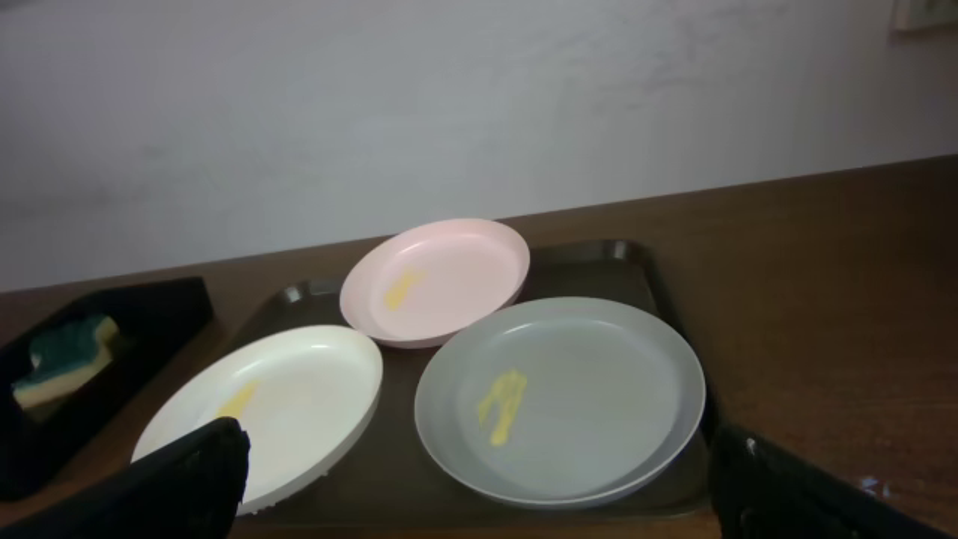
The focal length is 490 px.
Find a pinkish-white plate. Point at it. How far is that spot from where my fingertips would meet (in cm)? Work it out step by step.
Where the fingertips would meet: pixel (473, 446), depth ≈ 9.5 cm
Pinkish-white plate: pixel (440, 276), depth ≈ 50.5 cm
Ahead = object depth − fingertip depth = 50.5 − 9.5 = 41.0 cm
Right of the fingertips ≈ -3.5 cm
Down from the fingertips ≈ -2.6 cm
Total distance = √(ahead² + right² + down²) = √(41.0² + (-3.5)² + (-2.6)²) = 41.2 cm
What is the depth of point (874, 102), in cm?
51.7
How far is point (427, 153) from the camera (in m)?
0.607
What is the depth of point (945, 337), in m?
0.311
